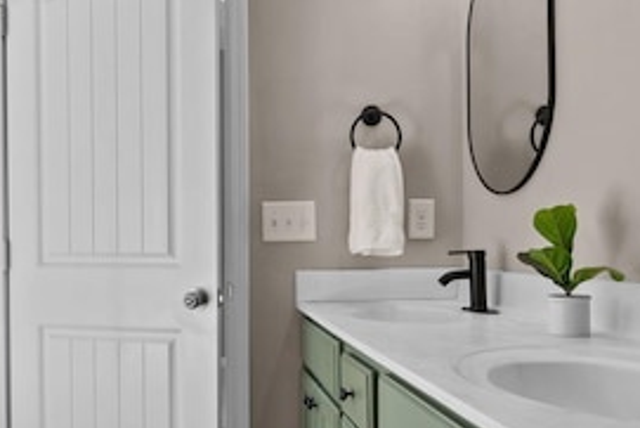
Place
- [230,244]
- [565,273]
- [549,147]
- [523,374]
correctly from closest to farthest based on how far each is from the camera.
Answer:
[523,374]
[565,273]
[549,147]
[230,244]

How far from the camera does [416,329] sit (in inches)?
61.7

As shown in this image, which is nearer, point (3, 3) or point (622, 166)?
point (622, 166)

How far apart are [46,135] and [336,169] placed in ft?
2.94

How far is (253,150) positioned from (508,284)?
0.84m

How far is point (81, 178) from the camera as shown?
2026 mm

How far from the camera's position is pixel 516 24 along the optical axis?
1970mm

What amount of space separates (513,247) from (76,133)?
1280mm

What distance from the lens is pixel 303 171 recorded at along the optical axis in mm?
2234

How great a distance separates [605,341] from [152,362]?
3.92ft

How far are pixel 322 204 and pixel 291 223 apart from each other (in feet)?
0.38

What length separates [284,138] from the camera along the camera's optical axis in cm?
222

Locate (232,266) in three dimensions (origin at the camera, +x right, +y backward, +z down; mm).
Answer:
(-279, -2181, 162)

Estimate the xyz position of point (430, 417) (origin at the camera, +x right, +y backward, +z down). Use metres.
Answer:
(0.16, -1.09, 0.30)

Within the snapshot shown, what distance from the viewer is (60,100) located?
203 cm

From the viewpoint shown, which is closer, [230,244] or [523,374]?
[523,374]

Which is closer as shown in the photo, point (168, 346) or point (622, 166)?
point (622, 166)

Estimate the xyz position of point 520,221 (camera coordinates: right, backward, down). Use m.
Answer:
(0.52, -1.97, 0.02)

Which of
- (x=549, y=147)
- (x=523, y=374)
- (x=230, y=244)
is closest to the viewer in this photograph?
(x=523, y=374)

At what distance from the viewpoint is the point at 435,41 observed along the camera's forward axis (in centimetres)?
232

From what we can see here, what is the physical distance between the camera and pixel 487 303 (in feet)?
6.66

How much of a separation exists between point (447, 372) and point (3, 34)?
169 cm

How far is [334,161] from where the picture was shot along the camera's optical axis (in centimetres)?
225
